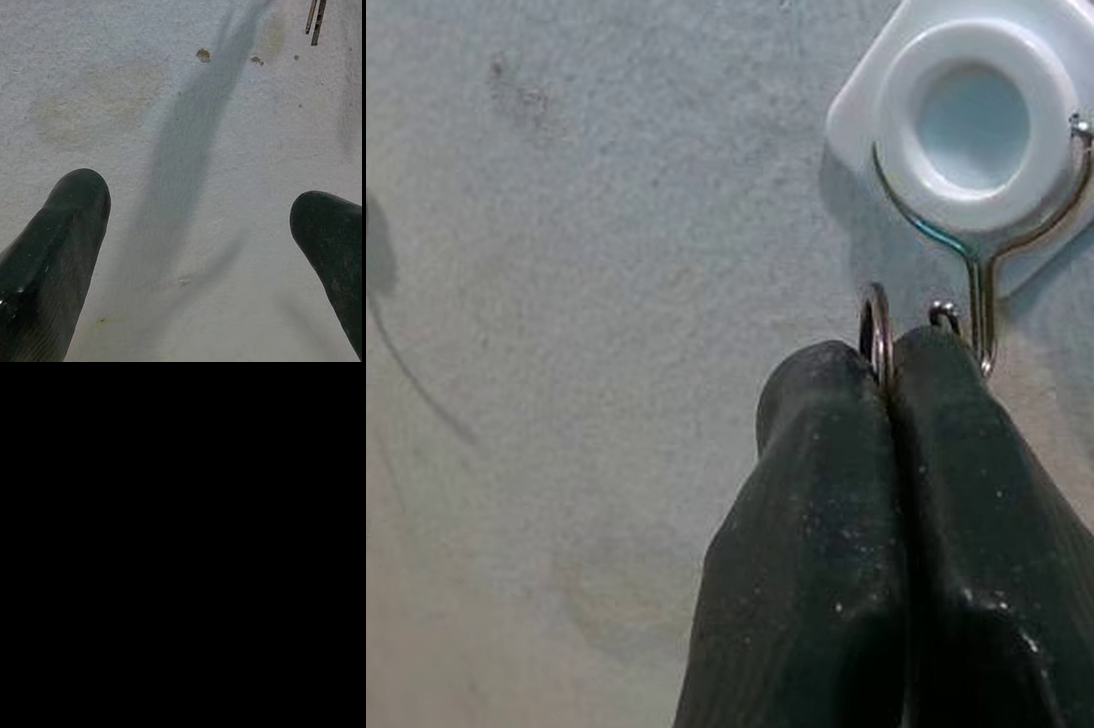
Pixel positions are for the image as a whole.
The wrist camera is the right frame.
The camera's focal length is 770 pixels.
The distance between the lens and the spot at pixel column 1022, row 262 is 0.11 meters.
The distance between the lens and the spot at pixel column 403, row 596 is 0.33 meters.
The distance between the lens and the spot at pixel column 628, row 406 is 0.20 meters.
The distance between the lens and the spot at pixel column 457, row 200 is 0.21 meters.
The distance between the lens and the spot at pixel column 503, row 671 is 0.30 meters.
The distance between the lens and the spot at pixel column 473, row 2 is 0.18 meters.
